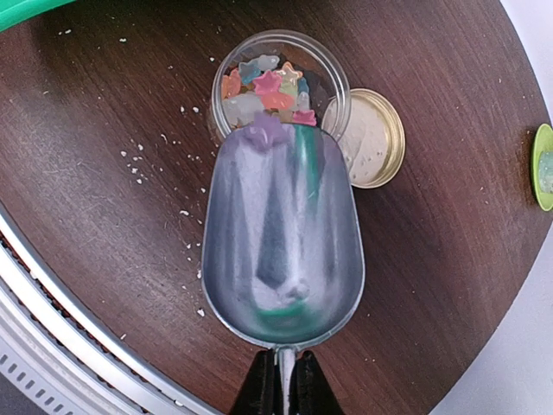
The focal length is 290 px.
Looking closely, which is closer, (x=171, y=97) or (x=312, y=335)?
(x=312, y=335)

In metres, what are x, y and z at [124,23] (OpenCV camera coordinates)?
(-0.120, -0.140, 0.173)

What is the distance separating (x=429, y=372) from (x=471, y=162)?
0.28m

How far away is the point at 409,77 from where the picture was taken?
0.852 feet

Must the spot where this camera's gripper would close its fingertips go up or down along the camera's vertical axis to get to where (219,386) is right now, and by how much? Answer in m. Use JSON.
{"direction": "down", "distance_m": 0.108}

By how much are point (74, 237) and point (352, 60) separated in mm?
272

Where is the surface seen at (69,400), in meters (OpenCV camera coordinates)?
(-0.192, 0.177, 0.176)

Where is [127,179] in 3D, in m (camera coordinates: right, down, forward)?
(-0.109, -0.019, 0.189)

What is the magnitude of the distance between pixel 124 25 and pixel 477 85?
0.40m

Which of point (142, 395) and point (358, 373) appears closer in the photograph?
point (142, 395)

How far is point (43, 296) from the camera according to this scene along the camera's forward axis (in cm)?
17.1

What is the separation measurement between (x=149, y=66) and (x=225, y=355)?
0.24 metres

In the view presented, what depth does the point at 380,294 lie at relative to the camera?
0.27 meters

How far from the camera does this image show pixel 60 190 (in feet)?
0.56

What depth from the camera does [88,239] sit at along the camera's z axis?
0.18 m

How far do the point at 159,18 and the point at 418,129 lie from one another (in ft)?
0.84

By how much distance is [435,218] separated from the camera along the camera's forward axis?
285mm

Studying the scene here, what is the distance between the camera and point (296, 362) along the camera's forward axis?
3.16 inches

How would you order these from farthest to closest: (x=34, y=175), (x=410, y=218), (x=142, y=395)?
(x=410, y=218)
(x=142, y=395)
(x=34, y=175)

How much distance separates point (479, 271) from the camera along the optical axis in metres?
0.33

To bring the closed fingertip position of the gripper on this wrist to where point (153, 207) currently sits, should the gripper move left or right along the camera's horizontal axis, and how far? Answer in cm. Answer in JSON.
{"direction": "left", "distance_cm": 9.3}

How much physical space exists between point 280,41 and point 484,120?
30.1 cm

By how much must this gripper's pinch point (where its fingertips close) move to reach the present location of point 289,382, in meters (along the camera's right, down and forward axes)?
(0.001, -0.004, -0.019)

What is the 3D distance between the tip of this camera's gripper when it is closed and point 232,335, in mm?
148

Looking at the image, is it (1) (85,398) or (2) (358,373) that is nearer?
(1) (85,398)

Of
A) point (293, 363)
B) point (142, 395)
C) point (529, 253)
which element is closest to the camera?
point (293, 363)

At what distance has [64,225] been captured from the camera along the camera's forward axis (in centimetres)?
17.5
